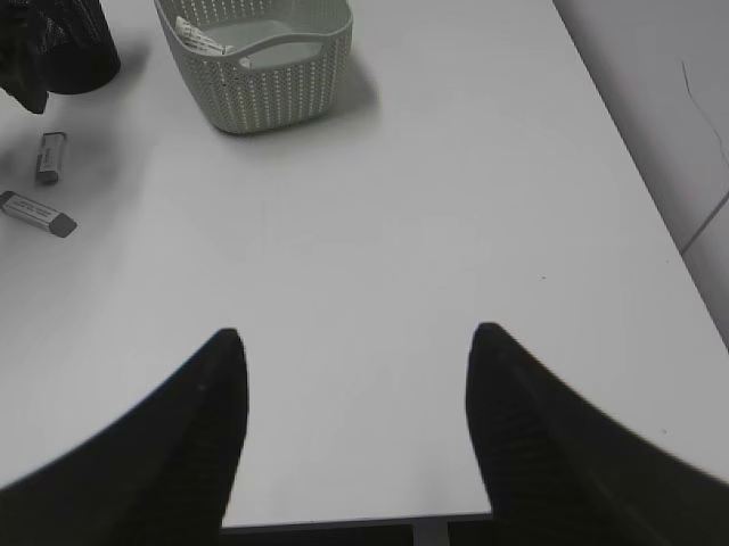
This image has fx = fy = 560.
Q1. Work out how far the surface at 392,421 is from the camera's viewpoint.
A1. about 34.2 cm

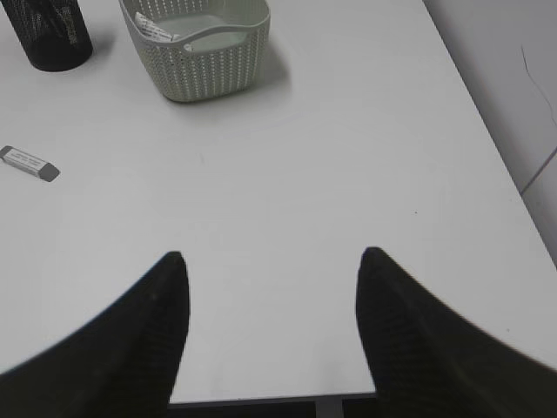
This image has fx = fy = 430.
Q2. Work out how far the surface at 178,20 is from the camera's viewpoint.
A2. about 59.4 cm

